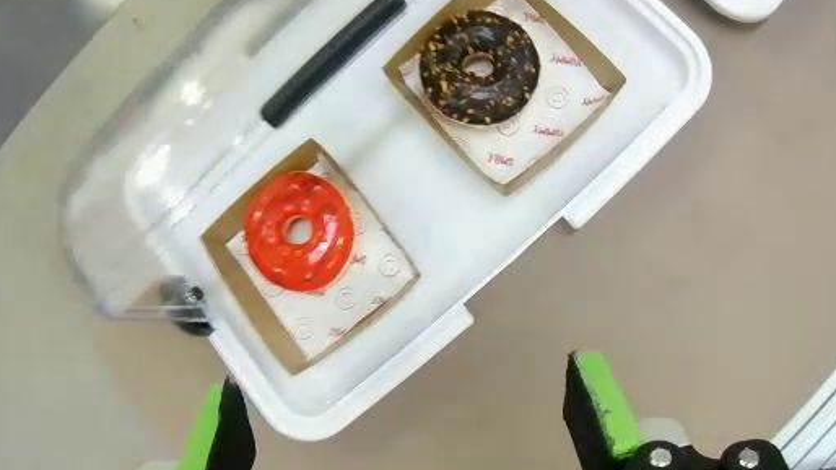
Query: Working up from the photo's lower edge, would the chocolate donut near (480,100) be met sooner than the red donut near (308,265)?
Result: no
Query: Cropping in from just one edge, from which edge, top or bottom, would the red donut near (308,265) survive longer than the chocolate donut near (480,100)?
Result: top
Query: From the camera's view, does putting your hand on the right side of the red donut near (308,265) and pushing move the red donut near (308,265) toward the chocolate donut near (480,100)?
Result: no
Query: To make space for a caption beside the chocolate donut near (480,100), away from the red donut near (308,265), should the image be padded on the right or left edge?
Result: right
